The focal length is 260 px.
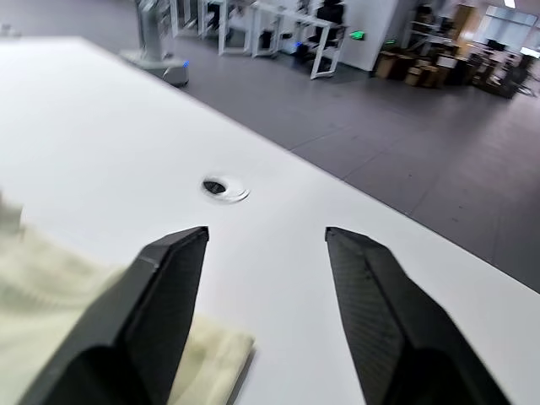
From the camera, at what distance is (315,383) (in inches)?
6.28

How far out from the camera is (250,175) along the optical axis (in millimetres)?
319

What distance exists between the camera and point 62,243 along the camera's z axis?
0.198m

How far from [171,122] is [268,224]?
24.3 centimetres

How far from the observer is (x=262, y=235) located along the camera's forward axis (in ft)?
0.805

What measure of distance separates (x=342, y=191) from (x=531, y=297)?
219 mm

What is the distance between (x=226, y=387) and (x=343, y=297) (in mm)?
107

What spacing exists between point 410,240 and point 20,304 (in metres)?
0.335

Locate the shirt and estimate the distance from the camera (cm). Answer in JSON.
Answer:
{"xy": [30, 337], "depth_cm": 14.4}

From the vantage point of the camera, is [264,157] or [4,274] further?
[264,157]

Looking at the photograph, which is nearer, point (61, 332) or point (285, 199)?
point (61, 332)

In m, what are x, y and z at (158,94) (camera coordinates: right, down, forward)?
(-0.200, -0.221, 0.460)

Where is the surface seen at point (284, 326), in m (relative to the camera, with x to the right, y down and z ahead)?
(0.011, 0.078, 0.182)

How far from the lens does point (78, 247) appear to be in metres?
0.198

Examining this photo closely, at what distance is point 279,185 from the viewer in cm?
31.5

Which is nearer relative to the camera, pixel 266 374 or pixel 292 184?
pixel 266 374

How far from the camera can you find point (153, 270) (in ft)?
0.207

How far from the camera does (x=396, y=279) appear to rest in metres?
0.064
